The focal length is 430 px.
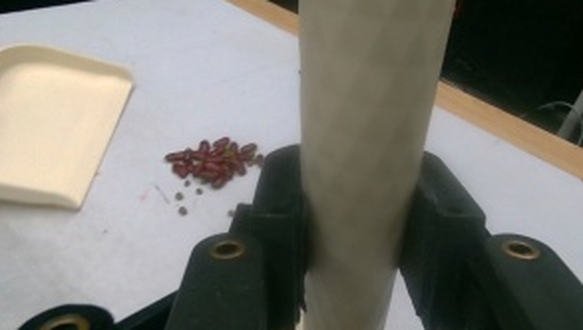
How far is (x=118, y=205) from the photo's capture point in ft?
0.98

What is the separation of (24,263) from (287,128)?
8.75 inches

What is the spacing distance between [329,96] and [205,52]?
1.488 ft

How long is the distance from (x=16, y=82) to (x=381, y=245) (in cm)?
38.7

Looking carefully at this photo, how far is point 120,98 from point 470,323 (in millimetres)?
382

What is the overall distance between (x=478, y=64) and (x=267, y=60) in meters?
1.64

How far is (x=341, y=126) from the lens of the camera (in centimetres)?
7.1

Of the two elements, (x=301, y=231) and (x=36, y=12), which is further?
(x=36, y=12)

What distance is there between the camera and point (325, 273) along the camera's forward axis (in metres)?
0.09

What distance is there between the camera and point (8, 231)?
274 millimetres

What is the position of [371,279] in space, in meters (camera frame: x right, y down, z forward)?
(0.017, 0.025, 0.092)

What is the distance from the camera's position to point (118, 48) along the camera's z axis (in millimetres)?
482

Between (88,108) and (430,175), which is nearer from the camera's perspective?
(430,175)

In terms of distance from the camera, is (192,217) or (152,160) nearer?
(192,217)

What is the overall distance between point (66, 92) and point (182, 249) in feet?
0.66

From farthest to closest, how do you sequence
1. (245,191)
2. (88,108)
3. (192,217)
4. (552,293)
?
(88,108) > (245,191) > (192,217) > (552,293)

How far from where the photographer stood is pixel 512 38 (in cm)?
168.1

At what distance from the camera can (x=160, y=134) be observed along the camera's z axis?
367 mm

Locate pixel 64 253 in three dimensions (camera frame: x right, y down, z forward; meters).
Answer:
(-0.135, 0.053, 0.264)

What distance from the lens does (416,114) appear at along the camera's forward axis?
71 mm

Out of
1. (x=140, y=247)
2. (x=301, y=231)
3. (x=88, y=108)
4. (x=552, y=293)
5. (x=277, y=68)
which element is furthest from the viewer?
(x=277, y=68)

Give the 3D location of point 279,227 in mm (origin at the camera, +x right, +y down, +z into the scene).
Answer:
(-2, 11, 76)

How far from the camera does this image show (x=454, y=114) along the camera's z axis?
0.47 m
